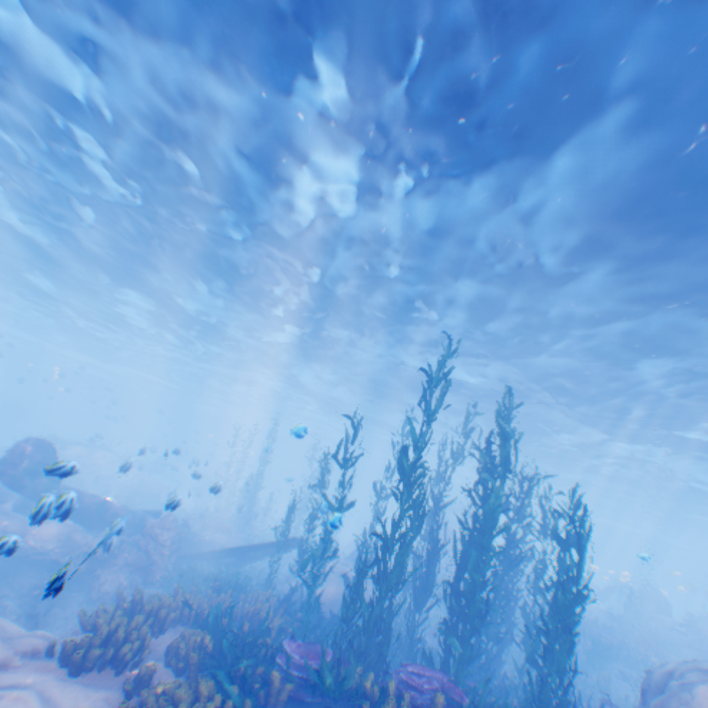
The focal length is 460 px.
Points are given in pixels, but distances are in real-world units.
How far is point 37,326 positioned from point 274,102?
4761cm

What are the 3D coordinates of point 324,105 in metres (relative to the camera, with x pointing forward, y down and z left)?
(11.25, -5.69, 0.61)

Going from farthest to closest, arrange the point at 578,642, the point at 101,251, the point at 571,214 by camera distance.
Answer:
the point at 101,251 > the point at 578,642 > the point at 571,214

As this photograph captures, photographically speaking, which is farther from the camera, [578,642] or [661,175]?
[578,642]

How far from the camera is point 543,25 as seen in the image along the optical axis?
8.04 m

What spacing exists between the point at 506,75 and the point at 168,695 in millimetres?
12479

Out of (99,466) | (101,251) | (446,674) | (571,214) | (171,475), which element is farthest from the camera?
(171,475)

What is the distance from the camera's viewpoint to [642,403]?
2091cm

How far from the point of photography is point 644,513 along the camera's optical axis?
4885cm

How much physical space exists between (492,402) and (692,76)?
21.6 metres

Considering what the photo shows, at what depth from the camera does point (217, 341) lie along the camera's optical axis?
34047mm

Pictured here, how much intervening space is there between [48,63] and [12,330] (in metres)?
53.4

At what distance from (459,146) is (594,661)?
68.9 feet

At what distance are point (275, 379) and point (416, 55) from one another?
32.4 m

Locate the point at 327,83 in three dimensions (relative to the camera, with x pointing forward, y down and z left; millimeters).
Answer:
(10690, -5861, 509)

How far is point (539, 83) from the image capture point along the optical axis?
29.4ft

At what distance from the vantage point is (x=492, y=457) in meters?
10.9

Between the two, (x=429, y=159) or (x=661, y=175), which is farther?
(x=429, y=159)

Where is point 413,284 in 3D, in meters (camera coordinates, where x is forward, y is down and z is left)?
(17.52, -2.56, -2.33)

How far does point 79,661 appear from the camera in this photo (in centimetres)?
772

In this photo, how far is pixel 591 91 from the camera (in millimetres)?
8706

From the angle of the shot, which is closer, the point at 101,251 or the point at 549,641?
the point at 549,641

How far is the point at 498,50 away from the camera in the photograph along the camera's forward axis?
8696mm
